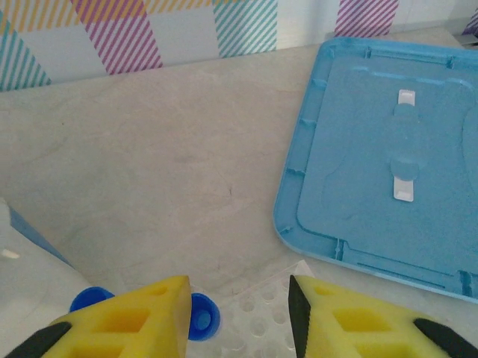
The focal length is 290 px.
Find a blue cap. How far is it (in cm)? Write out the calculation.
Location: (205, 311)
Edges: (203, 340), (206, 296)
Apparent size = sqrt((206 - 203)^2 + (340 - 296)^2) = 44 px
Real size ≈ 1.5 cm
Depth = focal length * real size / apparent size = 290 * 1.5 / 44 = 9.9 cm
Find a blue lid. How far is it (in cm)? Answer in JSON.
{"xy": [357, 138], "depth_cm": 33.8}
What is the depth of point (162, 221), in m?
0.307
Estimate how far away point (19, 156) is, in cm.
37.1
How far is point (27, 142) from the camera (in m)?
0.383
